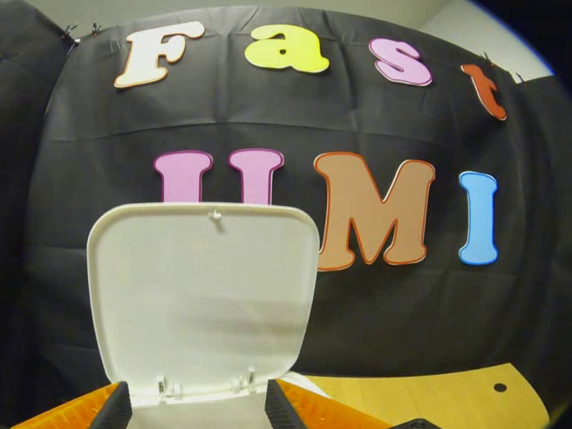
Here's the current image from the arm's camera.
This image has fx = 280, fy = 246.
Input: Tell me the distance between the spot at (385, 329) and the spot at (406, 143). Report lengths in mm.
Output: 532mm.
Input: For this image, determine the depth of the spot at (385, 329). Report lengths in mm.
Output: 653mm.
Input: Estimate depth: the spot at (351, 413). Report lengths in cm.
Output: 9.1cm.
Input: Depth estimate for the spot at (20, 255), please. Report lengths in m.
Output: 0.476m.
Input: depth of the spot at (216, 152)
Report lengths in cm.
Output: 60.4cm.
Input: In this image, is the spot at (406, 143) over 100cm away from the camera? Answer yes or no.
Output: No.
